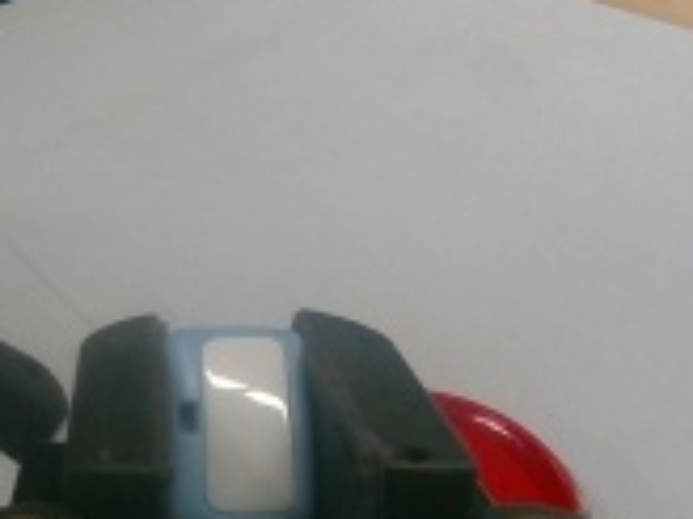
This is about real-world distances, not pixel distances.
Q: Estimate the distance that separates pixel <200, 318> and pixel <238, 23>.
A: 22.0cm
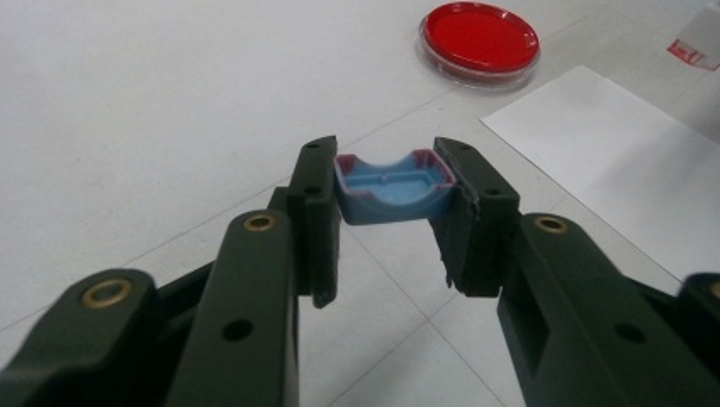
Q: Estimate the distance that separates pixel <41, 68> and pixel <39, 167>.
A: 7.9cm
